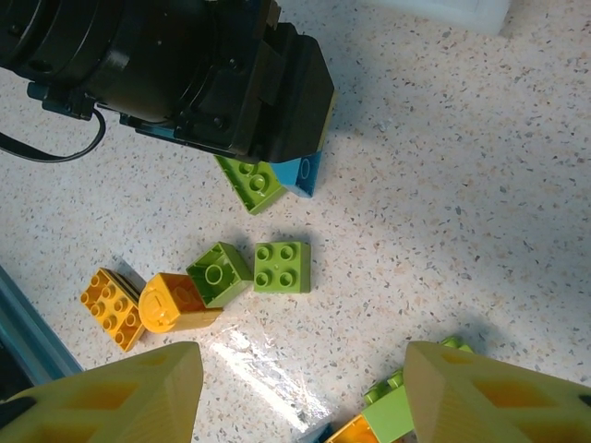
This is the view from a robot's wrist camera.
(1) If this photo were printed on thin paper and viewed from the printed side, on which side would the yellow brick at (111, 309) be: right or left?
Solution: left
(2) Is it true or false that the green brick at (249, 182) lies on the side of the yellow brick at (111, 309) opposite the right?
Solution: false
